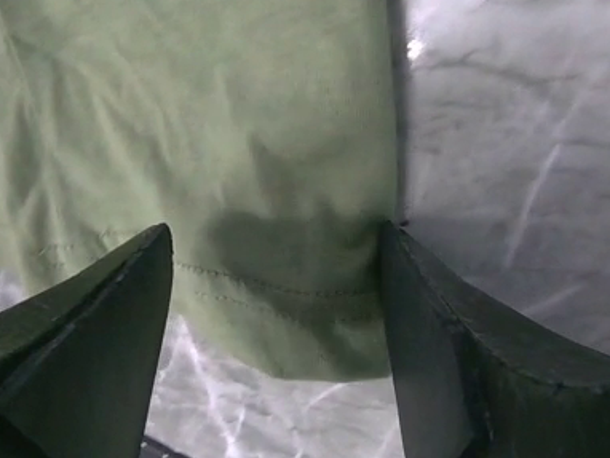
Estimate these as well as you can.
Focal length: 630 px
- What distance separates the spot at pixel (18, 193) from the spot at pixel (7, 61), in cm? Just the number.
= 4.8
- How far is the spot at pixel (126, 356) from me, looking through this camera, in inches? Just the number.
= 4.5
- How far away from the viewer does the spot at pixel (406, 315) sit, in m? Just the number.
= 0.120
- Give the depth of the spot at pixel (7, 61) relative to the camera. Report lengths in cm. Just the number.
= 19.4
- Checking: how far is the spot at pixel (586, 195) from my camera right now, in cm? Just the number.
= 12.2
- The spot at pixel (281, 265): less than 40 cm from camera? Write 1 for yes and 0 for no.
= 1
